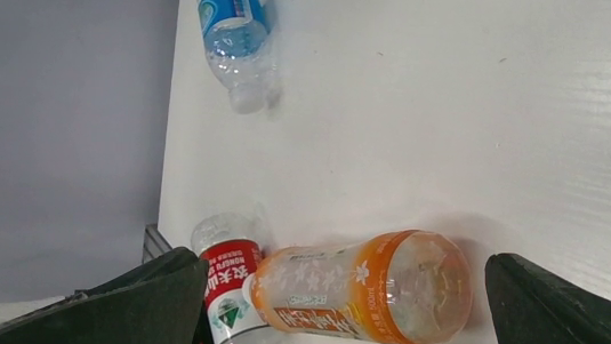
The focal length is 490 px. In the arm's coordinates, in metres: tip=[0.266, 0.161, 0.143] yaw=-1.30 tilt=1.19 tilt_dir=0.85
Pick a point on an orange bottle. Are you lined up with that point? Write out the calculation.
Orange bottle: pixel (378, 290)
Spot straight below the gripper: (583, 239)
Gap right in the picture ≈ -0.074 m
Gap up in the picture ≈ -0.028 m
Picture right, in the arm's axes = (cos(yaw), sin(yaw)) = (cos(-1.30), sin(-1.30)) = (0.267, -0.964)
Picture up, in the arm's axes = (-sin(yaw), cos(yaw)) = (0.964, 0.267)
Move = gap right · picture right + gap up · picture up = -0.074 · (0.267, -0.964) + (-0.028) · (0.964, 0.267) = (-0.047, 0.064) m
Target = tip + move = (0.266, 0.161) + (-0.047, 0.064) = (0.219, 0.225) m
Distance to move = √((-0.047)² + 0.064²) = 0.079 m
Lined up (within 0.02 m)? 0.079 ≥ 0.02, so no
